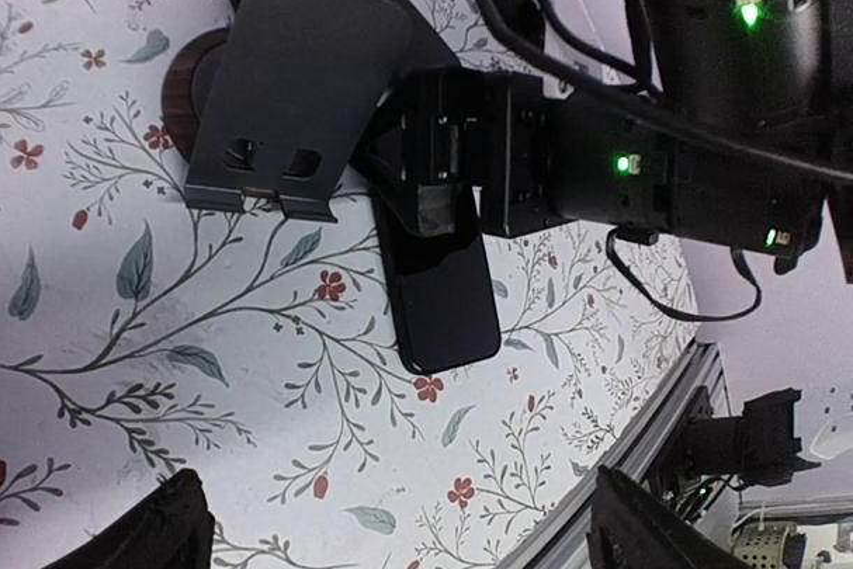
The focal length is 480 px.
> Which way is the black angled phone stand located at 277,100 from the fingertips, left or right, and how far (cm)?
Left by 4.7 cm
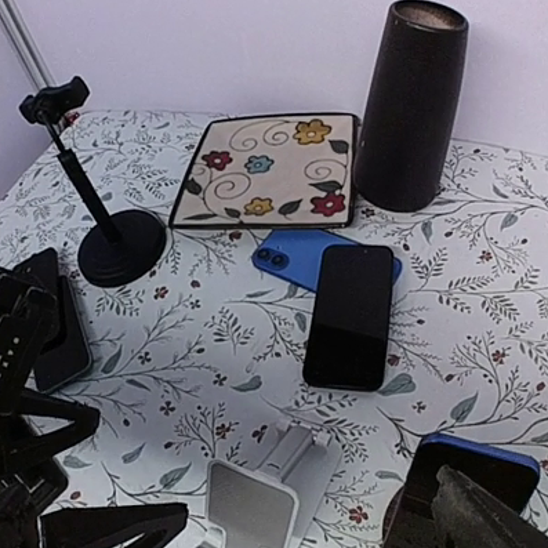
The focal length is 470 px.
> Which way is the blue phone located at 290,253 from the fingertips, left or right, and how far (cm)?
Right by 6.4 cm
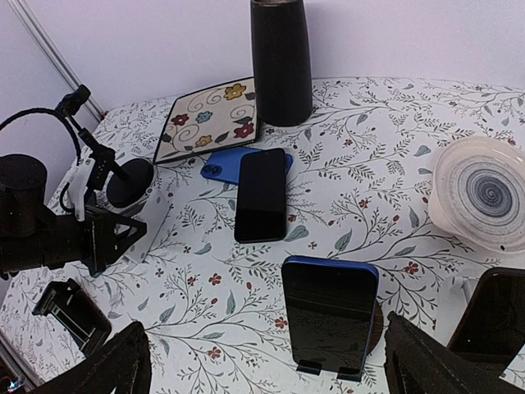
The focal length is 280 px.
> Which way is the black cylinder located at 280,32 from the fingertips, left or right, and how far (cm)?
Right by 2.3 cm
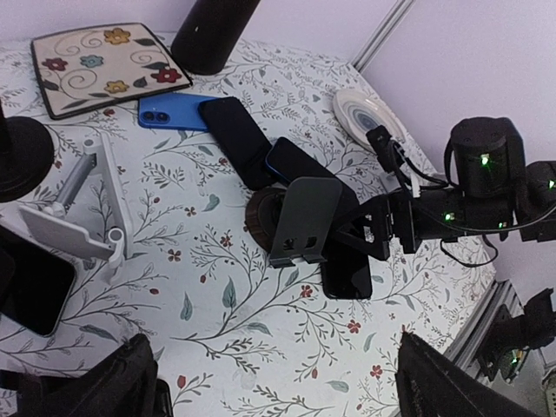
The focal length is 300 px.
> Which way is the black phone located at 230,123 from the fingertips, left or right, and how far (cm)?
Left by 6.1 cm
